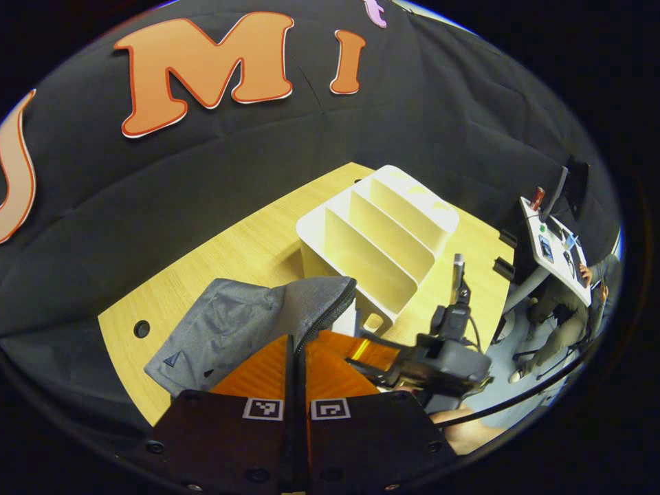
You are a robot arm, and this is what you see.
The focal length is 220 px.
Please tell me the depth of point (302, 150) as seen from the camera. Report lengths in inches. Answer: 25.1 inches
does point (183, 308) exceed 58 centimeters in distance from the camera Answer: No
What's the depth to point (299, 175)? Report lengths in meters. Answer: 0.716 meters
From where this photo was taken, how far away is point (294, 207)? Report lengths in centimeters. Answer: 70.1 centimeters
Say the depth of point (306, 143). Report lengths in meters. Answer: 0.626 meters
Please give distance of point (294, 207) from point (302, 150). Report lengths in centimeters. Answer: 22.0 centimeters
